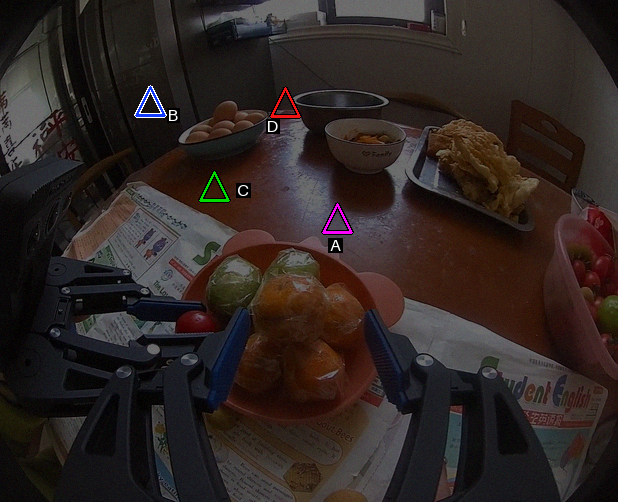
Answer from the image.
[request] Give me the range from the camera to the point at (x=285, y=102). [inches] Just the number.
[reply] 41.3
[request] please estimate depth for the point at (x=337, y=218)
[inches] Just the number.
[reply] 10.0
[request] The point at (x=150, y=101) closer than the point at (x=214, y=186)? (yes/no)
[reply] no
